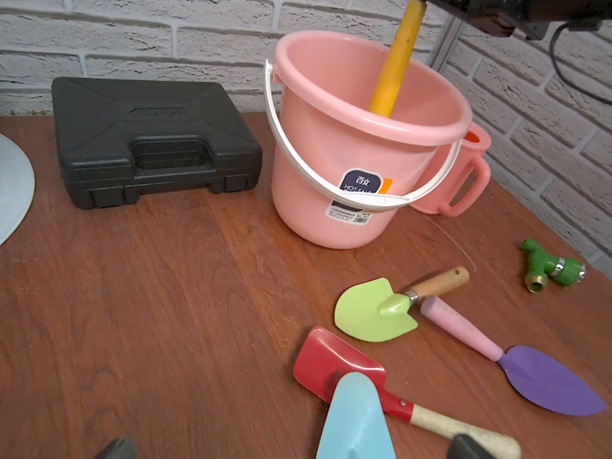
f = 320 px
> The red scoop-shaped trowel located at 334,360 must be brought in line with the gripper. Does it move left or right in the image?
left
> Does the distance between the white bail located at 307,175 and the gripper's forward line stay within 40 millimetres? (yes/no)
yes
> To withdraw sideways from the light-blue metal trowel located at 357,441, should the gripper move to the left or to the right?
left
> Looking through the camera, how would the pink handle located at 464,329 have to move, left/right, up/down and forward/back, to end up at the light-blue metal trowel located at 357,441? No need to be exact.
139 millimetres to the left, 70 millimetres down, 93 millimetres back
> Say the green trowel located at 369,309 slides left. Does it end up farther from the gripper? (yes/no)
no
